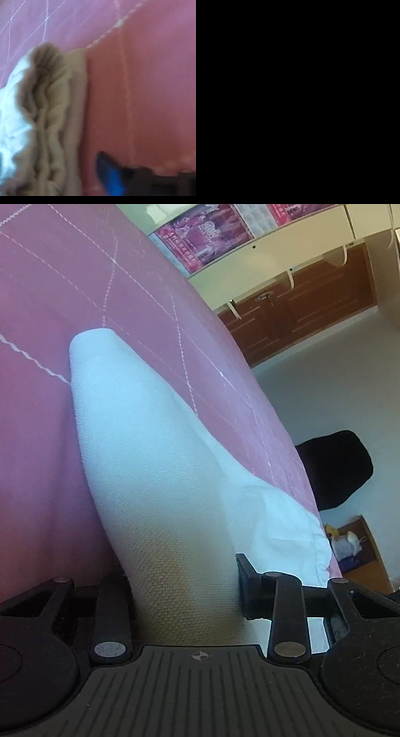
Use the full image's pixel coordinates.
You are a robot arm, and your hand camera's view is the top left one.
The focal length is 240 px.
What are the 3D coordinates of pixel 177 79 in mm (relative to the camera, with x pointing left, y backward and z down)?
(-55, -157, -12)

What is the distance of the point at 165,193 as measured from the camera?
0.087 m

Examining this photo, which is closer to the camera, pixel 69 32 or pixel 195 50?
pixel 195 50

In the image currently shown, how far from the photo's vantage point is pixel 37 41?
0.383m

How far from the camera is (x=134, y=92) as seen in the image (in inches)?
7.19

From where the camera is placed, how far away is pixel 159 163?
0.140 meters

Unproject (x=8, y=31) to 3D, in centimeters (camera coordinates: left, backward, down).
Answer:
(21.9, -54.6, -16.9)

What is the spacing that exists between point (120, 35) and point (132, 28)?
16 millimetres

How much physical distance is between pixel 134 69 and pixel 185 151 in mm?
85

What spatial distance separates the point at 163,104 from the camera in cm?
15.7

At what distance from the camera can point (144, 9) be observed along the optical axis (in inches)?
8.28

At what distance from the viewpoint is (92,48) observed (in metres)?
0.252

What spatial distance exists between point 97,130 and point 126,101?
0.106ft

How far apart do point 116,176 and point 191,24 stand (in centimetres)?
12.5

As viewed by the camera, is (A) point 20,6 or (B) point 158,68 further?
(A) point 20,6

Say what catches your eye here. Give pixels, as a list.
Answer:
- pants (55, 100)

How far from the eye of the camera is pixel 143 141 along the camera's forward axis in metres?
0.157

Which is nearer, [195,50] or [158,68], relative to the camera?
[195,50]
